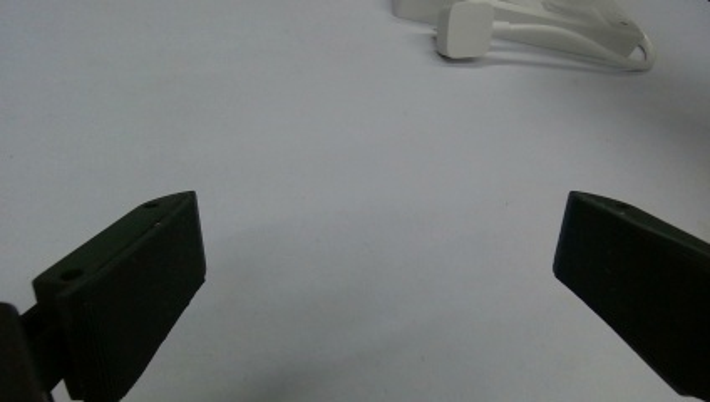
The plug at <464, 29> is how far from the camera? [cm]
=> 25.5 centimeters
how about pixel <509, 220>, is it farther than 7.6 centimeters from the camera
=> yep
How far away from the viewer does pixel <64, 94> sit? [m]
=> 0.187 meters
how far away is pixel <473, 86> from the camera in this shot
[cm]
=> 25.2 centimeters
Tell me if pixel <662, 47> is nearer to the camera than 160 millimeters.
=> nope
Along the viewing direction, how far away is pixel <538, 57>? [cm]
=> 29.6 centimeters
